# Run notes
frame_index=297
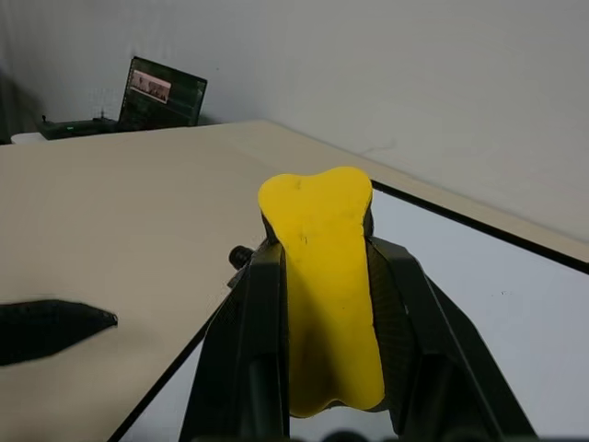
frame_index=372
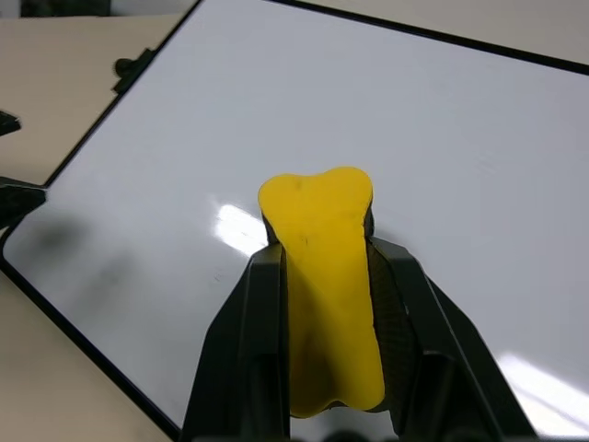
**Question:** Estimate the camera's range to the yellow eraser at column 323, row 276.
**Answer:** Around 9.2 centimeters.

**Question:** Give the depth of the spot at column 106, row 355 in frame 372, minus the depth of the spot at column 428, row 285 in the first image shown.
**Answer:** 5.3 centimeters.

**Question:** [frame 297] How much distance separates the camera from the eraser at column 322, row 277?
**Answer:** Around 8.9 centimeters.

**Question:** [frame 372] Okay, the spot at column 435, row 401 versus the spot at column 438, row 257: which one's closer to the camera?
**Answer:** The spot at column 435, row 401.

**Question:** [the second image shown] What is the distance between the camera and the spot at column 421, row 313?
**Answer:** Around 6.5 centimeters.

